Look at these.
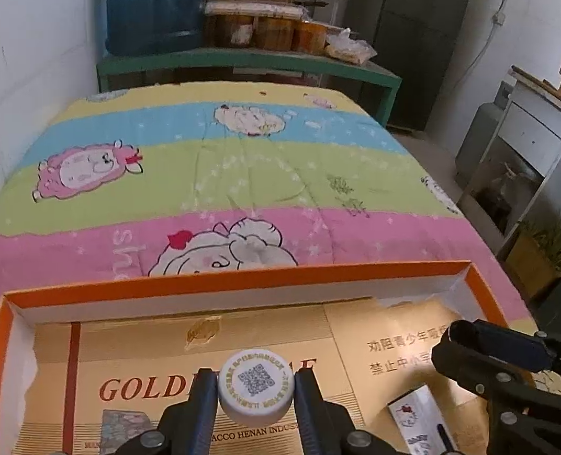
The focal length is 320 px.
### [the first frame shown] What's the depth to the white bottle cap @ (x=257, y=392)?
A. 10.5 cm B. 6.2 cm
A. 10.5 cm

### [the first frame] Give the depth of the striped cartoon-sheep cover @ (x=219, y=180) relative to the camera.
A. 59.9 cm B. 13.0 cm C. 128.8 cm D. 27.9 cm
D. 27.9 cm

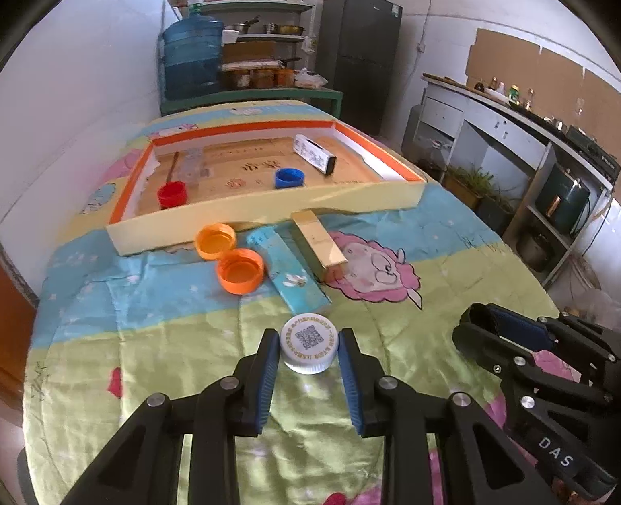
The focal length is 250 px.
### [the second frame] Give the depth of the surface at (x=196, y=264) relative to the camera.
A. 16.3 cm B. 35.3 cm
A. 16.3 cm

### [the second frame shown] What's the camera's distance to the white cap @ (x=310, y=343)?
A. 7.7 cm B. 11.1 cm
B. 11.1 cm

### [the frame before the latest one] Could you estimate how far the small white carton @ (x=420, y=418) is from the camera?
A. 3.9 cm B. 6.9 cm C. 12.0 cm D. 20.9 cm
C. 12.0 cm

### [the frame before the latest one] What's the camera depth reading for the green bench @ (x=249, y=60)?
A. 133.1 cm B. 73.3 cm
B. 73.3 cm

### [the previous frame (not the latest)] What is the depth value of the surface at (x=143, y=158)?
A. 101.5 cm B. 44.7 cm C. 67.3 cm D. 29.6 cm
D. 29.6 cm

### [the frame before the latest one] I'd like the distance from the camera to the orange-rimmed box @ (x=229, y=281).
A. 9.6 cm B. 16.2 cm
B. 16.2 cm

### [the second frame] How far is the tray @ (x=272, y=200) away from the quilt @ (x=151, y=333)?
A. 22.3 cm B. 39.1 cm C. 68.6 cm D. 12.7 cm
D. 12.7 cm

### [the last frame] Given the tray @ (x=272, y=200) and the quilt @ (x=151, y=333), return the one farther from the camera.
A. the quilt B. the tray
B. the tray

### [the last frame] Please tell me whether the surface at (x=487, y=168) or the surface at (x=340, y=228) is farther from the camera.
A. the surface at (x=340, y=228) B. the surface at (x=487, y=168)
B. the surface at (x=487, y=168)

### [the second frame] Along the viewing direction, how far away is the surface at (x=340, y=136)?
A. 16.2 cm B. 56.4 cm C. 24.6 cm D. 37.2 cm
D. 37.2 cm

